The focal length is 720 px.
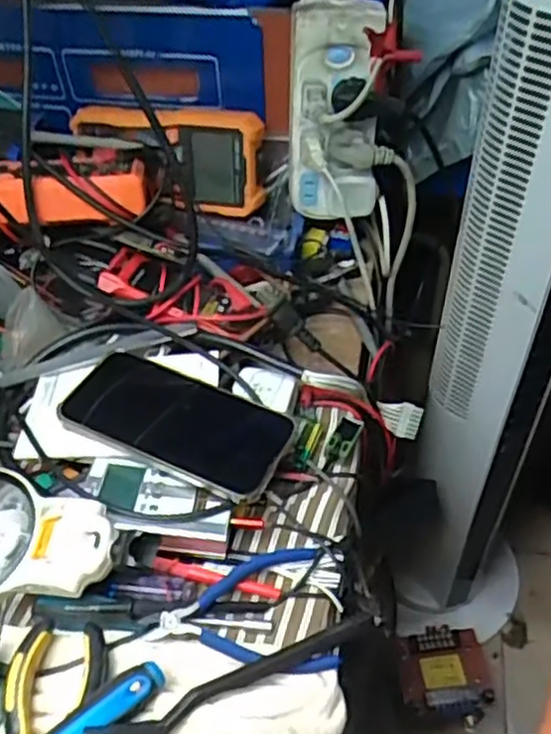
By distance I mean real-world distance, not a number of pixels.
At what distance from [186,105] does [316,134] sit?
5.02 inches

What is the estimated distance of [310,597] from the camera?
1.545 ft

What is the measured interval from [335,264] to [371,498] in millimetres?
327

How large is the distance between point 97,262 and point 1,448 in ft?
0.588

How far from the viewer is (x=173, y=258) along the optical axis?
22.49 inches

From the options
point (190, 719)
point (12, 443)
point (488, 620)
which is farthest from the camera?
point (488, 620)

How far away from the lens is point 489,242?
2.686 ft

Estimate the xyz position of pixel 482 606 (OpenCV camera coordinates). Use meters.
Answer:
(0.327, 0.379, 1.119)

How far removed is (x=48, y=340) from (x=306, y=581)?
28.4 cm

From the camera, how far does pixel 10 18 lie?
612 millimetres

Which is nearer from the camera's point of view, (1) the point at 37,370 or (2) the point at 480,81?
(1) the point at 37,370

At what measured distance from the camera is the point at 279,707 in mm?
402

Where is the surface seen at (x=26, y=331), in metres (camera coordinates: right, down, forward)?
(-0.193, -0.027, 0.563)

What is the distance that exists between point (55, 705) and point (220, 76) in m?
0.501

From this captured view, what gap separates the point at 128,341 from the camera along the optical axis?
1.859 ft

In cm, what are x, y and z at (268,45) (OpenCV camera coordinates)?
(-0.6, -26.2, 60.1)

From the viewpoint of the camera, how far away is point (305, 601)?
1.537ft

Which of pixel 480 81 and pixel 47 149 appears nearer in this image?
pixel 47 149

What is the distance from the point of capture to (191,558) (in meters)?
0.478

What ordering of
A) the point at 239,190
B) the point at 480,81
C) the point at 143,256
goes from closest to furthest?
the point at 143,256
the point at 239,190
the point at 480,81

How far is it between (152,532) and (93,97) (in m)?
0.403

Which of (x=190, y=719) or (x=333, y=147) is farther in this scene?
(x=333, y=147)

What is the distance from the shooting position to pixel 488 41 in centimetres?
74.3
